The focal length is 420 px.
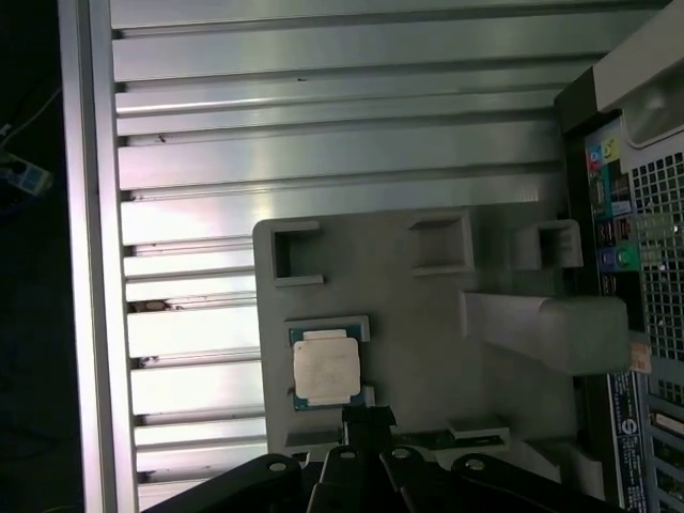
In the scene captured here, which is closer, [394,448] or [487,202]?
[394,448]

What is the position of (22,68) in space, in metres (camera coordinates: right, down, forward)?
(-0.863, -0.522, 1.131)

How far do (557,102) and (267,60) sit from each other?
0.209 metres

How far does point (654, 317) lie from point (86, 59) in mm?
413

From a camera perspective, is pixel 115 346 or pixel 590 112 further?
pixel 115 346

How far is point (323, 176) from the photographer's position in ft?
1.002

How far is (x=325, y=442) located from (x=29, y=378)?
114.1 cm

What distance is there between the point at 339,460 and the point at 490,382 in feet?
0.720

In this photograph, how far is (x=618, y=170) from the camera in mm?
261

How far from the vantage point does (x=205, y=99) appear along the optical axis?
0.305 m

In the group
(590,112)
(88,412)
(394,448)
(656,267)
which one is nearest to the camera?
(394,448)

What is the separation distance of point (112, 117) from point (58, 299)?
3.246 ft

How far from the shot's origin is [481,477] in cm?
10.3

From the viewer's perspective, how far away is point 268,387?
0.291m

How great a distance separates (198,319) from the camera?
29.8 centimetres

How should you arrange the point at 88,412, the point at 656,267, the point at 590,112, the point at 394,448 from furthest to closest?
1. the point at 88,412
2. the point at 590,112
3. the point at 656,267
4. the point at 394,448

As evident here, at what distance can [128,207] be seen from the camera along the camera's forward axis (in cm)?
30.1

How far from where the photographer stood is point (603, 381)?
0.943 ft

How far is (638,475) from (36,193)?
1.318 metres

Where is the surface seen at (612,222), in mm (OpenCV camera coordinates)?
(175, -25, 271)

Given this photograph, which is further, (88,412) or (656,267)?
(88,412)

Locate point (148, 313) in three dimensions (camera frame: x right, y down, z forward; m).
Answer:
(-0.137, 0.037, 0.298)

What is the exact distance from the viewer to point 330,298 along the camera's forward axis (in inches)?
11.60
